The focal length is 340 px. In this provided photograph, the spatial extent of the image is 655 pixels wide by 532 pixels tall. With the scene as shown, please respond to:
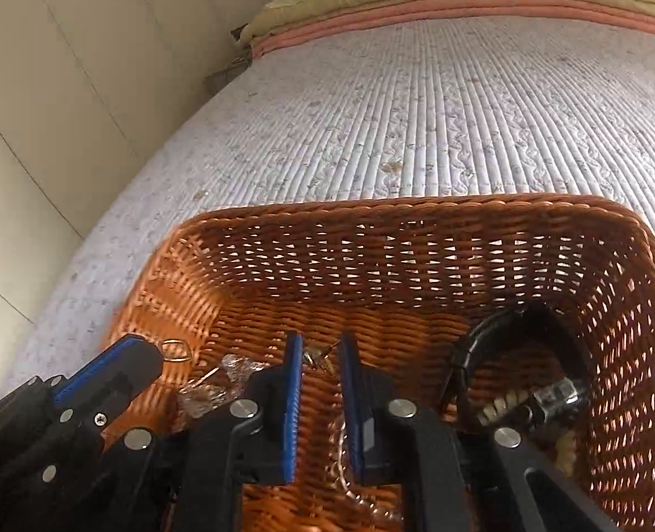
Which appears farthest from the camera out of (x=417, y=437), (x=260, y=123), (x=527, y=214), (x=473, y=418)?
(x=260, y=123)

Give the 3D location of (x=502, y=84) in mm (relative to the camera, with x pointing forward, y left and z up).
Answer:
(354, -225, 230)

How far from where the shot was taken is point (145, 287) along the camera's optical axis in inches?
7.54

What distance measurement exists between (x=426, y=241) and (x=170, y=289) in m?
0.158

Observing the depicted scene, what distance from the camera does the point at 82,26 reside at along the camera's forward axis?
794 mm

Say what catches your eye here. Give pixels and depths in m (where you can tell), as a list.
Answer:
- black bracelet [491, 339]
- thin chain [348, 494]
- small metal charm [318, 356]: 0.182 m
- pearl bracelet [506, 404]

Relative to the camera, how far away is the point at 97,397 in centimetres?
10.0

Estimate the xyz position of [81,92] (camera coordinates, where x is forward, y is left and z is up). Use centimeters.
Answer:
(88.1, 88.5, 62.2)

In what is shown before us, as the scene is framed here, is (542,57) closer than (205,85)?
Yes

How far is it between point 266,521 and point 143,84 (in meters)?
1.528

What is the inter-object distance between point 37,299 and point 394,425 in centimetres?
120.7

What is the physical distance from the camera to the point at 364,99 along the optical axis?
0.419 meters

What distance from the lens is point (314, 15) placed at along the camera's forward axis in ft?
2.535

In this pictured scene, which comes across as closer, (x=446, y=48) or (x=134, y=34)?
(x=446, y=48)

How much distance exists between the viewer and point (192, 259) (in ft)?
0.720

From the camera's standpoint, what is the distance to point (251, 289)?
22.8cm

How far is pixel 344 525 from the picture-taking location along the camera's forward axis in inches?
4.81

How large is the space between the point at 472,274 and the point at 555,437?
0.091m
